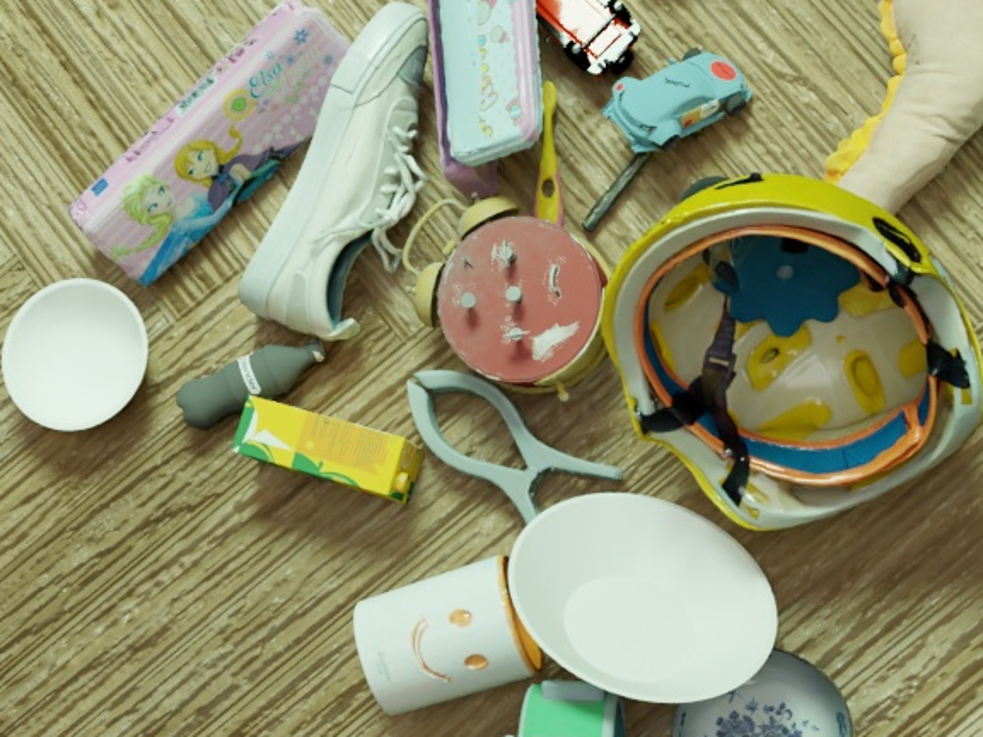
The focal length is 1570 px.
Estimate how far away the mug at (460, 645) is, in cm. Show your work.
Edge pixels: (361, 667), (516, 616)
Real size ≈ 10.8 cm
Apparent size = √((516 − 361)² + (667 − 616)²) = 163 px
Distance = focal length × real size / apparent size = 1570 × 10.8 / 163 = 104.0 cm
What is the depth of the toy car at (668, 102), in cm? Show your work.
Edge pixels: (618, 129), (737, 67)
Real size ≈ 9.2 cm
Apparent size = √((737 − 618)² + (129 − 67)²) = 134 px
Distance = focal length × real size / apparent size = 1570 × 9.2 / 134 = 107.8 cm
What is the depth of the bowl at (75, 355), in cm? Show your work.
Edge pixels: (75, 277), (75, 432)
Real size ≈ 11.2 cm
Apparent size = 432 − 277 = 155 px
Distance = focal length × real size / apparent size = 1570 × 11.2 / 155 = 113.4 cm
